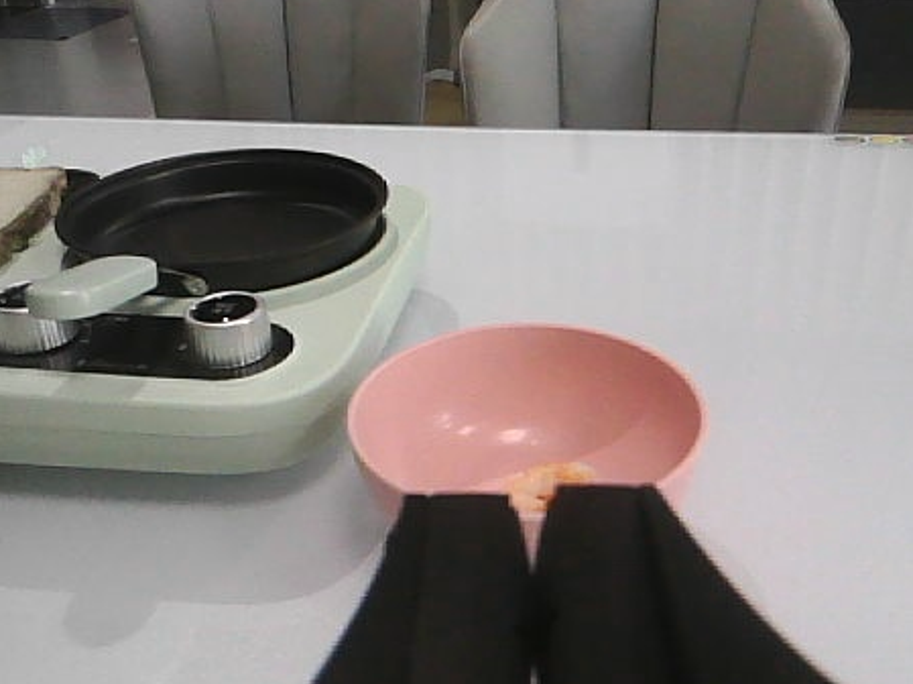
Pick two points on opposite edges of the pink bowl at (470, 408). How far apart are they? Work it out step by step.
Actual size ~ 13.0 cm
Edges: (348, 423), (702, 408)
Apparent size = sqrt((702 - 348)**2 + (423 - 408)**2) = 354 px
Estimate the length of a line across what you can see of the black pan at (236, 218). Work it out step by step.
Actual size ~ 16.0 cm
Edges: (55, 219), (381, 219)
Apparent size = 381 - 55 = 326 px
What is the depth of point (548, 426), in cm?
42.4
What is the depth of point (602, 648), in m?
0.088
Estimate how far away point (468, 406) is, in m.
0.419
